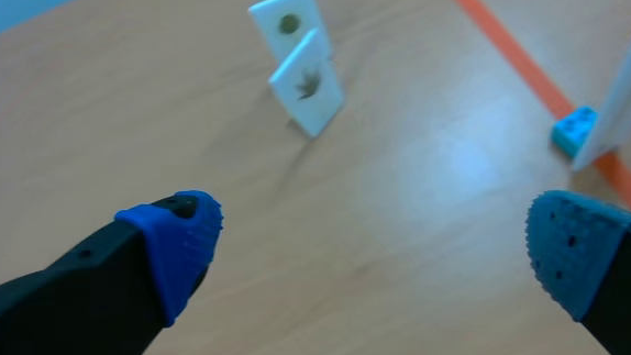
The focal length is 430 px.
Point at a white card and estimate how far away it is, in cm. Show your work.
Pixel: (286, 17)
Opposite edges: (266, 40), (321, 19)
Span in pixels = √((321 - 266)² + (40 - 19)²) = 59 px
Real span ≈ 5.8 cm
Depth = focal length · real span / span in pixels = 430 · 5.8 / 59 = 42.3 cm
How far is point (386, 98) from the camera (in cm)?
42.3
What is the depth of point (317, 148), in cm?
41.4
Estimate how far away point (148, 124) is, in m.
0.47
